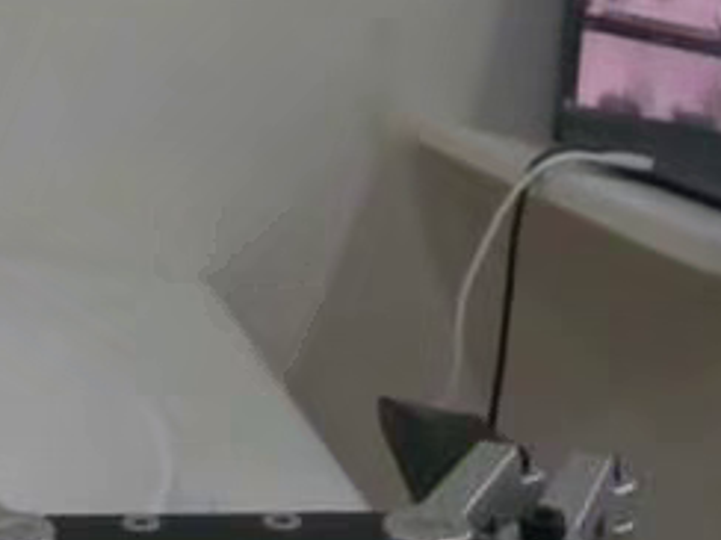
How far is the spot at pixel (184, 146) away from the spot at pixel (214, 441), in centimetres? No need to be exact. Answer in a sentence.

A string stretched from the spot at pixel (184, 146) to the spot at pixel (214, 441) would measure 30 cm.

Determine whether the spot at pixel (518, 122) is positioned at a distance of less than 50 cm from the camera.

no

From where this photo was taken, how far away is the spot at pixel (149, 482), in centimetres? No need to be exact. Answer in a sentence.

The camera is separated from the spot at pixel (149, 482) by 39 cm.

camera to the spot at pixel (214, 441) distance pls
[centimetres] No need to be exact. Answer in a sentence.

The depth of the spot at pixel (214, 441) is 50 cm.

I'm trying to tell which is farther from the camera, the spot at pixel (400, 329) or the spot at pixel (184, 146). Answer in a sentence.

Of the spot at pixel (400, 329) and the spot at pixel (184, 146), the one with the larger depth is the spot at pixel (400, 329).

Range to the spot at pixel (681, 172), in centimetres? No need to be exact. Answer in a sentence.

The distance from the camera to the spot at pixel (681, 172) comes out to 65 cm.

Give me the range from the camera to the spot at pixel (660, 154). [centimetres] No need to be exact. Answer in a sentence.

The image puts the spot at pixel (660, 154) at a depth of 75 cm.

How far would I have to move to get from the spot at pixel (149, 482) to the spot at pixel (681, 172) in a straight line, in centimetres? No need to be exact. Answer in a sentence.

The distance from the spot at pixel (149, 482) to the spot at pixel (681, 172) is 41 cm.

